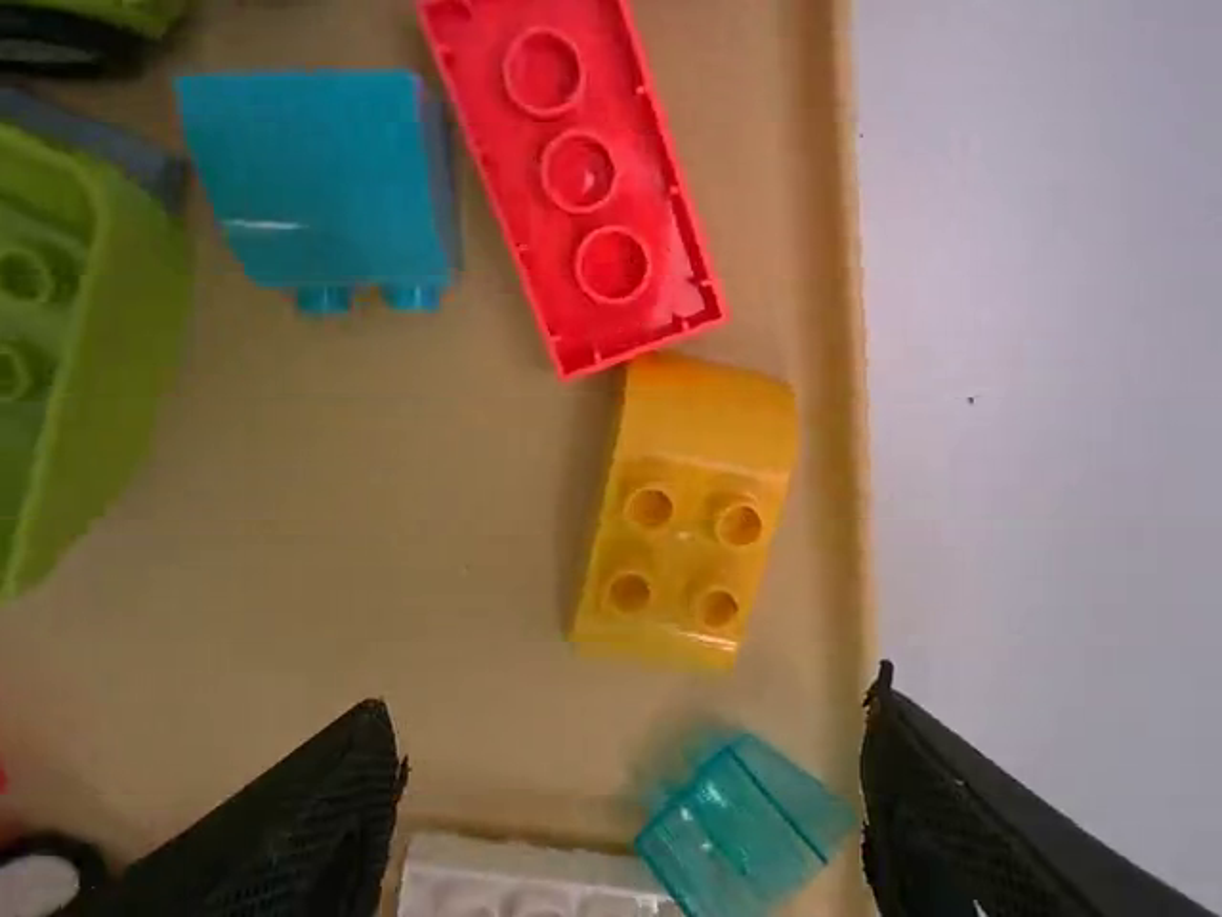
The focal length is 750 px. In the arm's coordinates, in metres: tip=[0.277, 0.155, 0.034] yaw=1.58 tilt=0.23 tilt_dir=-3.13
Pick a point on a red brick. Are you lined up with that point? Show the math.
Red brick: pixel (571, 172)
Spot straight below the gripper: (631, 604)
Error right in the picture ≈ -0.008 m
Error up in the picture ≈ 0.075 m
Picture right, in the arm's axes = (cos(yaw), sin(yaw)) = (cos(1.58), sin(1.58)) = (-0.009, 1.000)
Picture up, in the arm's axes = (-sin(yaw), cos(yaw)) = (-1.000, -0.009)
Move = error right × picture right + error up × picture up = -0.008 × (-0.009, 1.000) + 0.075 × (-1.000, -0.009) = (-0.075, -0.009) m
New position = tip + move = (0.277, 0.155) + (-0.075, -0.009) = (0.202, 0.146) m
Distance to move = √((-0.075)² + (-0.009)²) = 0.076 m
Lined up (within 0.02 m)? 0.076 ≥ 0.02, so no
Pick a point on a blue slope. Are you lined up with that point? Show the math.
Blue slope: pixel (316, 172)
Spot straight below the gripper: (631, 604)
Error right in the picture ≈ -0.043 m
Error up in the picture ≈ 0.072 m
Picture right, in the arm's axes = (cos(yaw), sin(yaw)) = (cos(1.58), sin(1.58)) = (-0.009, 1.000)
Picture up, in the arm's axes = (-sin(yaw), cos(yaw)) = (-1.000, -0.009)
Move = error right × picture right + error up × picture up = -0.043 × (-0.009, 1.000) + 0.072 × (-1.000, -0.009) = (-0.072, -0.044) m
New position = tip + move = (0.277, 0.155) + (-0.072, -0.044) = (0.205, 0.111) m
Distance to move = √((-0.072)² + (-0.044)²) = 0.084 m
Lined up (within 0.02 m)? 0.084 ≥ 0.02, so no
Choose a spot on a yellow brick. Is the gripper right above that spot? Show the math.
Yellow brick: pixel (680, 516)
Spot straight below the gripper: (631, 604)
Error right in the picture ≈ 0.009 m
Error up in the picture ≈ 0.017 m
Picture right, in the arm's axes = (cos(yaw), sin(yaw)) = (cos(1.58), sin(1.58)) = (-0.009, 1.000)
Picture up, in the arm's axes = (-sin(yaw), cos(yaw)) = (-1.000, -0.009)
Move = error right × picture right + error up × picture up = 0.009 × (-0.009, 1.000) + 0.017 × (-1.000, -0.009) = (-0.017, 0.009) m
New position = tip + move = (0.277, 0.155) + (-0.017, 0.009) = (0.260, 0.164) m
Distance to move = √((-0.017)² + 0.009²) = 0.019 m
Lined up (within 0.02 m)? 0.019 < 0.02, so yes
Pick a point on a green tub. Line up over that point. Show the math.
Green tub: pixel (105, 383)
Spot straight below the gripper: (631, 604)
Error right in the picture ≈ -0.076 m
Error up in the picture ≈ 0.044 m
Picture right, in the arm's axes = (cos(yaw), sin(yaw)) = (cos(1.58), sin(1.58)) = (-0.009, 1.000)
Picture up, in the arm's axes = (-sin(yaw), cos(yaw)) = (-1.000, -0.009)
Move = error right × picture right + error up × picture up = -0.076 × (-0.009, 1.000) + 0.044 × (-1.000, -0.009) = (-0.043, -0.076) m
New position = tip + move = (0.277, 0.155) + (-0.043, -0.076) = (0.234, 0.079) m
Distance to move = √((-0.043)² + (-0.076)²) = 0.087 m
Lined up before the move (within 0.02 m)? 0.087 ≥ 0.02, so no
